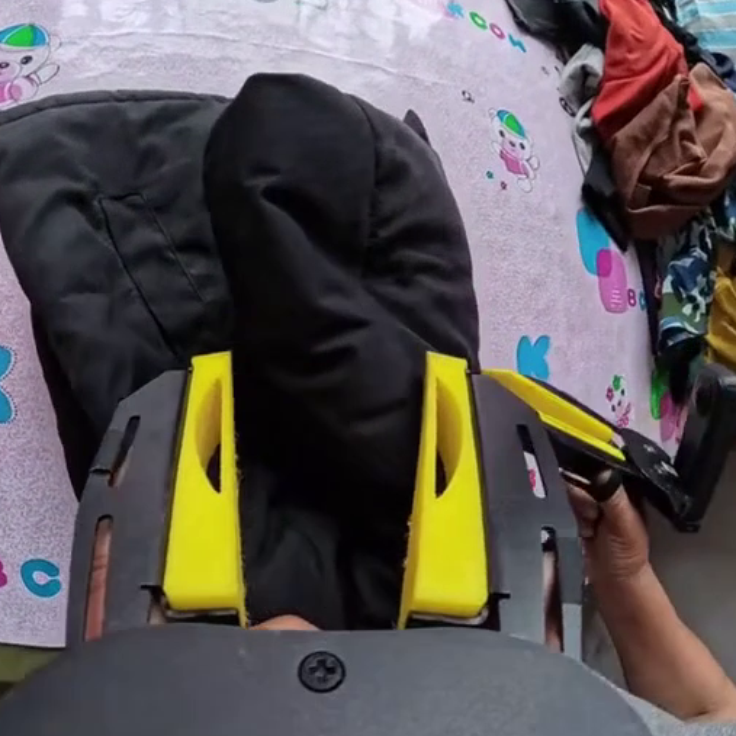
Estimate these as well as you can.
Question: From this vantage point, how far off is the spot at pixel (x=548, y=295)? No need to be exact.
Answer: About 0.57 meters.

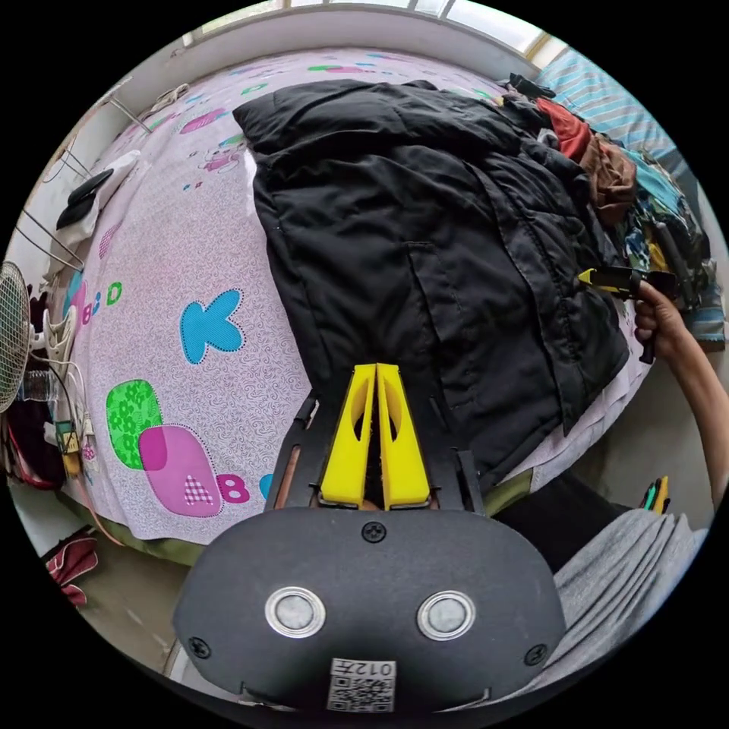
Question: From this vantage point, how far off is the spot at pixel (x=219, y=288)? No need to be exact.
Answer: About 0.18 meters.

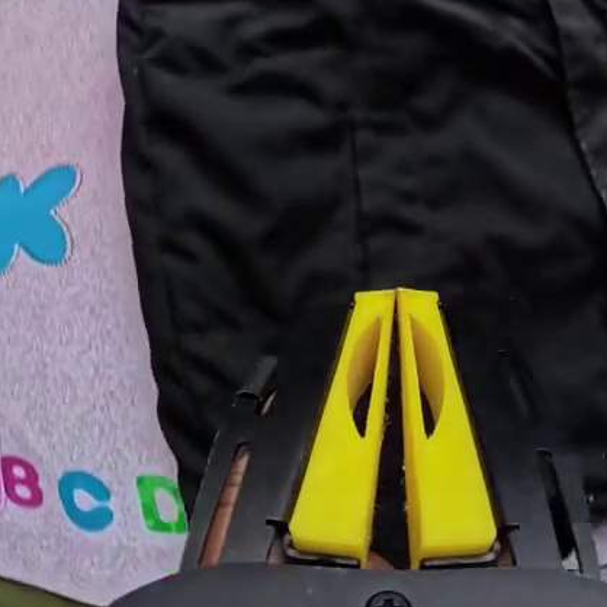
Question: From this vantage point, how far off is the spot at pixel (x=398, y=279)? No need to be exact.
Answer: About 0.20 meters.

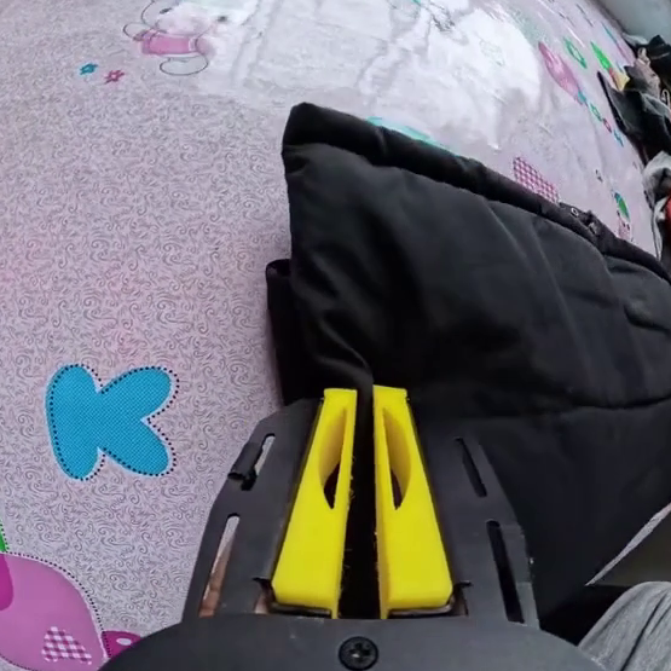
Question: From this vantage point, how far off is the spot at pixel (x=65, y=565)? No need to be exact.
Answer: About 0.14 meters.

